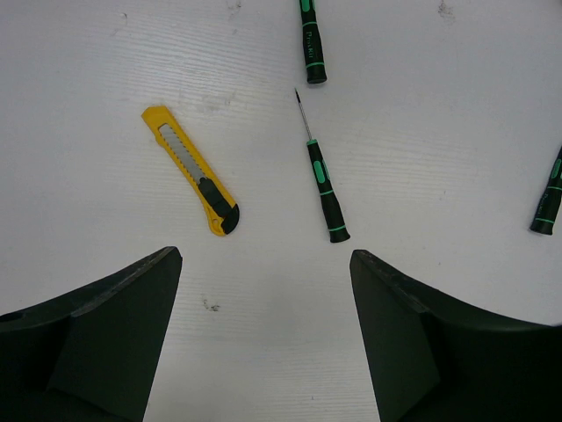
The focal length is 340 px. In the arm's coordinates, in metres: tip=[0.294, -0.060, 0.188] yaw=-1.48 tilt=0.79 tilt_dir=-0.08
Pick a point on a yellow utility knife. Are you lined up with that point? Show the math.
Yellow utility knife: at (221, 208)
Going straight down, the gripper lands at: (241, 216)
Gap right in the picture ~ -0.018 m
Gap up in the picture ~ 0.008 m
Picture right, in the arm's axes = (cos(yaw), sin(yaw)) = (cos(-1.48), sin(-1.48)) = (0.091, -0.996)
Picture up, in the arm's axes = (-sin(yaw), cos(yaw)) = (0.996, 0.091)
Move = gap right * picture right + gap up * picture up = -0.018 * (0.091, -0.996) + 0.008 * (0.996, 0.091) = (0.006, 0.019) m
Goal = tip + move = (0.294, -0.060) + (0.006, 0.019) = (0.300, -0.041) m
Length of the move = sqrt(0.006**2 + 0.019**2) = 0.01992 m
Lined up (within 0.02 m)? 0.01992 < 0.02, so yes
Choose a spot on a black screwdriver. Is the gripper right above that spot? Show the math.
Black screwdriver: at (545, 217)
Going straight down, the gripper lands at: (241, 216)
Gap right in the picture ~ 0.310 m
Gap up in the picture ~ -0.004 m
Picture right, in the arm's axes = (cos(yaw), sin(yaw)) = (cos(-1.48), sin(-1.48)) = (0.091, -0.996)
Picture up, in the arm's axes = (-sin(yaw), cos(yaw)) = (0.996, 0.091)
Move = gap right * picture right + gap up * picture up = 0.310 * (0.091, -0.996) + (-0.004) * (0.996, 0.091) = (0.024, -0.309) m
Goal = tip + move = (0.294, -0.060) + (0.024, -0.309) = (0.318, -0.369) m
Length of the move = sqrt(0.024**2 + (-0.309)**2) = 0.310 m
Lined up (within 0.02 m)? 0.310 >= 0.02, so no
